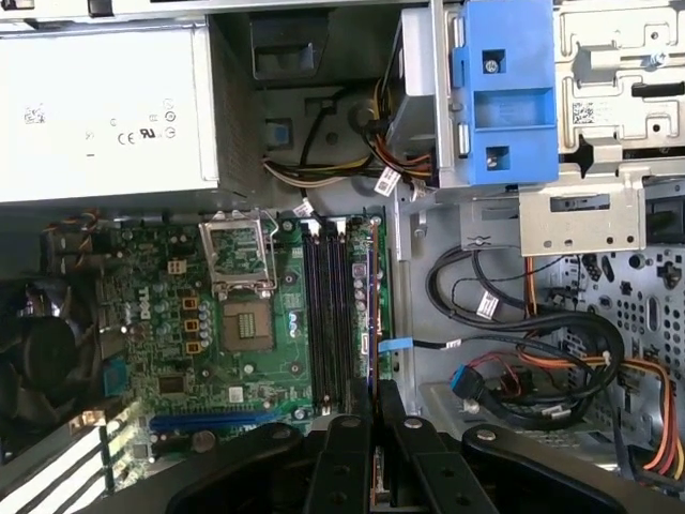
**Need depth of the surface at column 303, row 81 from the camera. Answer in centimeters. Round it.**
34

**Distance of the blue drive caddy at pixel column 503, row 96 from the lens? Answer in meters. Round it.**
0.19

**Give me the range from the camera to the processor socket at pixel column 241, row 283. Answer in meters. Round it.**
0.34

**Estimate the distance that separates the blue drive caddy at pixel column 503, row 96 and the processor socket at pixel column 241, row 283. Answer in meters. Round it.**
0.23

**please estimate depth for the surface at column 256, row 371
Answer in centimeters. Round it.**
35

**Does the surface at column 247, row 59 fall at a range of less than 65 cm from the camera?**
Yes.

